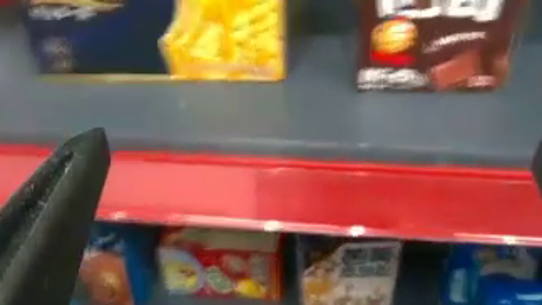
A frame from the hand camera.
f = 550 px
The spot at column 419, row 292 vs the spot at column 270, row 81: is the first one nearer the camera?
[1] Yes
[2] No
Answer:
2
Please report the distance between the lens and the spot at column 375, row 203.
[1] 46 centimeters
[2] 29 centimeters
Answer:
2
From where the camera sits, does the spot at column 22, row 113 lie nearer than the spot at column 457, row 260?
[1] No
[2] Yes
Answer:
2
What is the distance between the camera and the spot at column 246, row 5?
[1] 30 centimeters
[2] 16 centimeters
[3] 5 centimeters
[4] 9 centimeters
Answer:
1
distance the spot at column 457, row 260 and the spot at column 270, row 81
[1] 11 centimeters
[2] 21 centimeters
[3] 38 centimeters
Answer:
3
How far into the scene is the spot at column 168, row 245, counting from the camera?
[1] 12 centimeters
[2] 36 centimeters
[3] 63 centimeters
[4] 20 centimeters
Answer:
3
